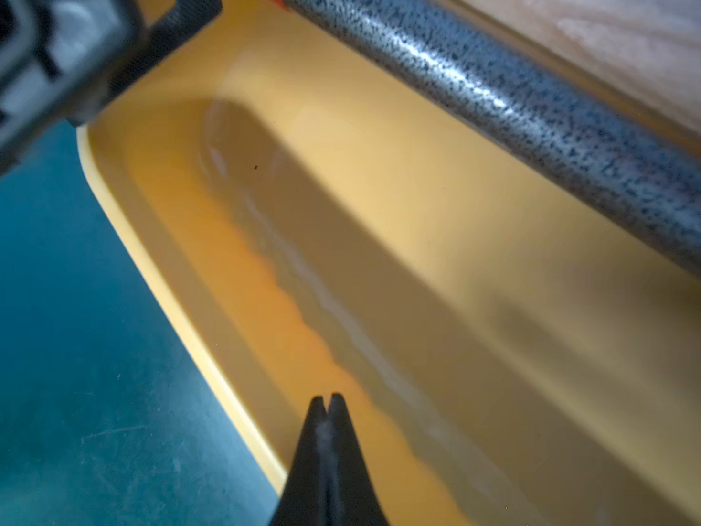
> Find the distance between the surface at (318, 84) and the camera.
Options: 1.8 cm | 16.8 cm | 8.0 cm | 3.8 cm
16.8 cm
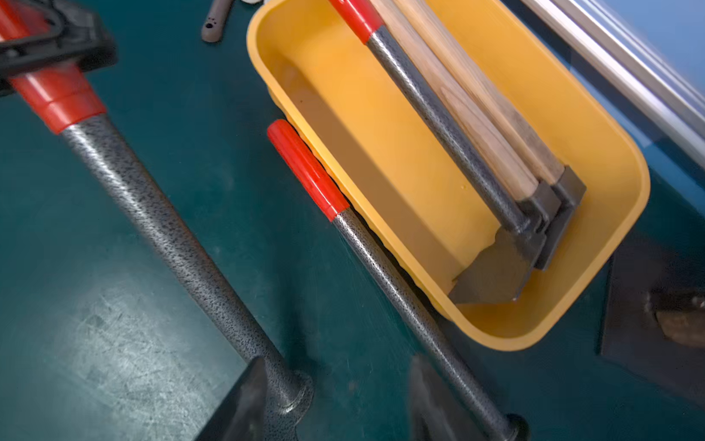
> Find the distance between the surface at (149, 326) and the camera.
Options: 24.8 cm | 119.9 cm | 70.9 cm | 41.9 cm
24.8 cm
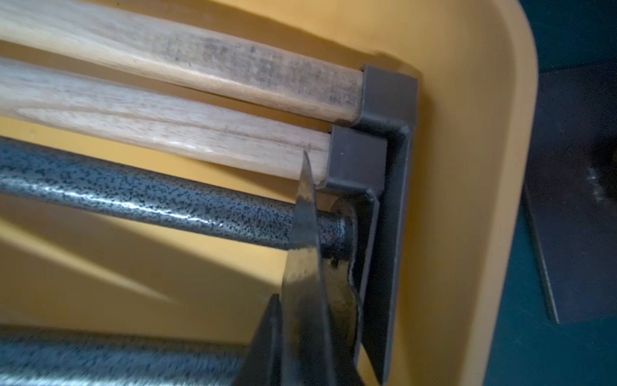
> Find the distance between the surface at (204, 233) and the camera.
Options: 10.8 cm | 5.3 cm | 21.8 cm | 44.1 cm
10.8 cm
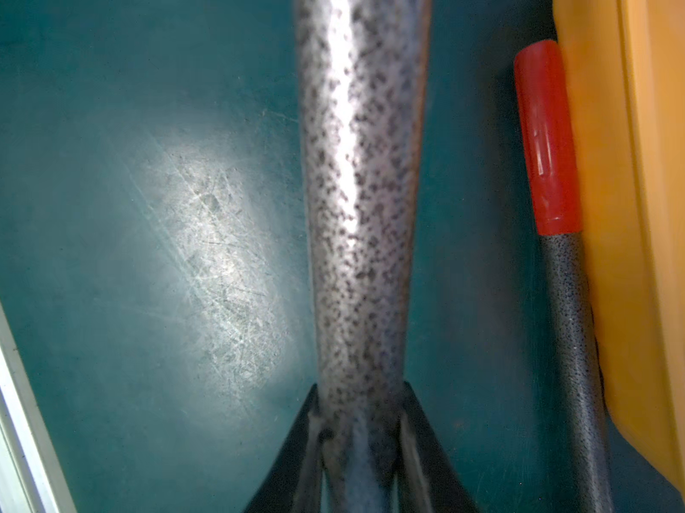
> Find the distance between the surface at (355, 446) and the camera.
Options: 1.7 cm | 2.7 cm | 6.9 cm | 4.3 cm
6.9 cm
